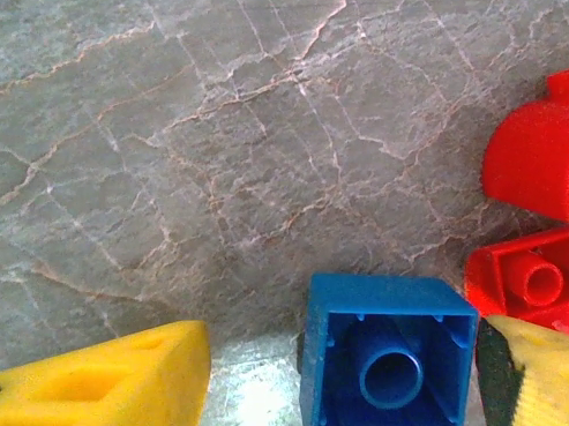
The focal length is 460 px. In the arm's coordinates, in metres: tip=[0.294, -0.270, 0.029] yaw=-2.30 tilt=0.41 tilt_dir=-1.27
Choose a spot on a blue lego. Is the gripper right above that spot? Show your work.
Blue lego: pixel (388, 366)
Where the gripper would land: (339, 341)
Gap right in the image ≈ 0.011 m
Gap up in the image ≈ -0.008 m
Image right, in the arm's axes = (cos(yaw), sin(yaw)) = (cos(-2.30), sin(-2.30)) = (-0.666, -0.746)
Image up, in the arm's axes = (-sin(yaw), cos(yaw)) = (0.746, -0.666)
Move = gap right · image right + gap up · image up = 0.011 · (-0.666, -0.746) + (-0.008) · (0.746, -0.666) = (-0.013, -0.003) m
New position = tip + move = (0.294, -0.270) + (-0.013, -0.003) = (0.281, -0.273) m
Length of the move = √((-0.013)² + (-0.003)²) = 0.013 m
Lined up (within 0.02 m)? 0.013 < 0.02, so yes
